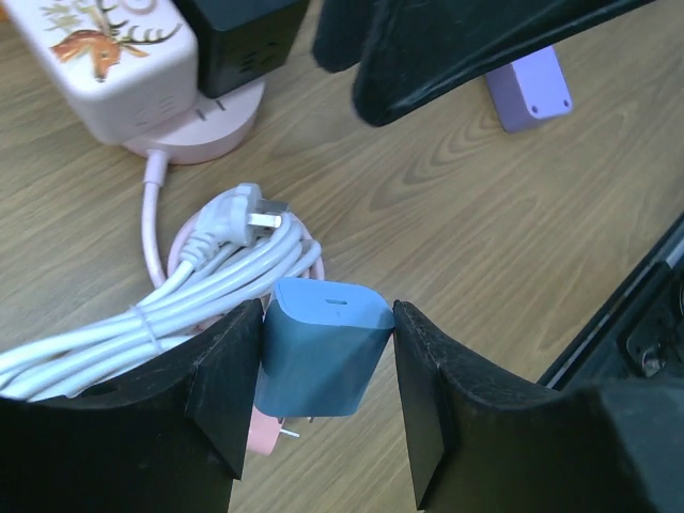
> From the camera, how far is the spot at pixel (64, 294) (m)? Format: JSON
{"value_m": 0.22}
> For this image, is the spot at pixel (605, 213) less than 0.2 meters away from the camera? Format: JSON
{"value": false}
